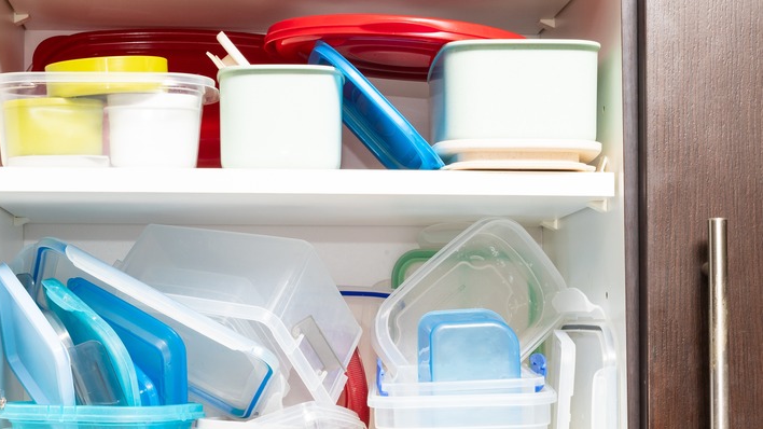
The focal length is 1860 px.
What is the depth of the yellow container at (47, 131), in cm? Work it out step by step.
Edges: (1, 131), (103, 131)
Physical size ≈ 7.5 cm
Size in the image = 103 - 1 = 102 px
Depth = focal length * physical size / size in the image = 1860 * 7.5 / 102 = 136.8 cm
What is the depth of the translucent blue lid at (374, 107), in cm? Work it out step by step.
Edges: (316, 41), (437, 169)
Physical size ≈ 13.6 cm
Size in the image = sqrt((437 - 316)^2 + (169 - 41)^2) = 176 px
Depth = focal length * physical size / size in the image = 1860 * 13.6 / 176 = 143.7 cm
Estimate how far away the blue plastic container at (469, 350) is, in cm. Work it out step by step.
Edges: (417, 345), (519, 345)
Physical size ≈ 7.6 cm
Size in the image = 519 - 417 = 102 px
Depth = focal length * physical size / size in the image = 1860 * 7.6 / 102 = 138.6 cm
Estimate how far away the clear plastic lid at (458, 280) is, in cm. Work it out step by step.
Edges: (389, 378), (547, 255)
Physical size ≈ 16.3 cm
Size in the image = sqrt((547 - 389)^2 + (378 - 255)^2) = 200 px
Depth = focal length * physical size / size in the image = 1860 * 16.3 / 200 = 151.6 cm
